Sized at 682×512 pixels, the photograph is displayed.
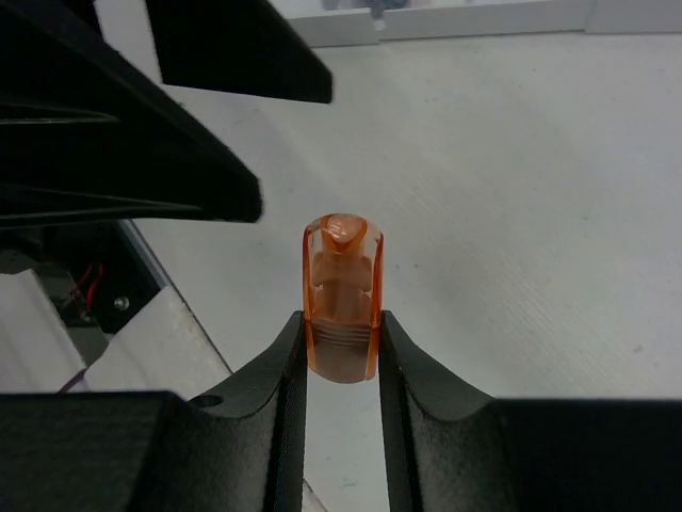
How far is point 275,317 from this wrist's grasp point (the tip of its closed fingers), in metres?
0.236

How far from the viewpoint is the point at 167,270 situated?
41.0 cm

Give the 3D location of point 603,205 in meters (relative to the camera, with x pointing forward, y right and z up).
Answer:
(0.317, 0.194, 0.044)

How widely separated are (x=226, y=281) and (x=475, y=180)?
240 mm

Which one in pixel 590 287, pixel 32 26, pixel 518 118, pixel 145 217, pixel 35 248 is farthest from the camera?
pixel 35 248

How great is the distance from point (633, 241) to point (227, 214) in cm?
31.8

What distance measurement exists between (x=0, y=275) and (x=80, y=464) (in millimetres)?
563

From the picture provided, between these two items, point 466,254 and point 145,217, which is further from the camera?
point 466,254

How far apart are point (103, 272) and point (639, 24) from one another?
515 millimetres

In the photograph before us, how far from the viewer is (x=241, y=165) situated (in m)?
0.098

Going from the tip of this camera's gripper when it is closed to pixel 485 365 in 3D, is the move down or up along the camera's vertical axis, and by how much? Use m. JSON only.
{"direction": "down", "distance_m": 0.062}

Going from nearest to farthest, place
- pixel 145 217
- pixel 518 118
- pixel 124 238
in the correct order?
pixel 145 217 → pixel 518 118 → pixel 124 238

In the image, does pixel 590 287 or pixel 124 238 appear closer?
pixel 590 287

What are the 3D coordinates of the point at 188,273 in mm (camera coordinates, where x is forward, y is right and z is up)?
(404, -156, -11)

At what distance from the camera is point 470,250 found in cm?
33.9

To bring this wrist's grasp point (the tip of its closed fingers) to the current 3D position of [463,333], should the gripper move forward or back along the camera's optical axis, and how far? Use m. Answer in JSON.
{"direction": "forward", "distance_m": 0.182}

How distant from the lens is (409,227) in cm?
35.4

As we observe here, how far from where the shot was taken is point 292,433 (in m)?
0.090

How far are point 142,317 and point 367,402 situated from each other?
0.761 feet

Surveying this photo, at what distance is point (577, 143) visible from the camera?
12.93 inches

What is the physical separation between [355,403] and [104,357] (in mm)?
256

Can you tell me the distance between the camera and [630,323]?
0.993 feet

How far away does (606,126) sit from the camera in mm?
324

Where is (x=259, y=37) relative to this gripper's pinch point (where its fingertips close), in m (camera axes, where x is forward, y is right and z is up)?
(0.016, -0.034, 0.107)

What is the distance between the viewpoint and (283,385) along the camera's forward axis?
0.085 m

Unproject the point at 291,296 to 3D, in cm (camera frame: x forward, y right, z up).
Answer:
(37.3, -5.2, -3.0)
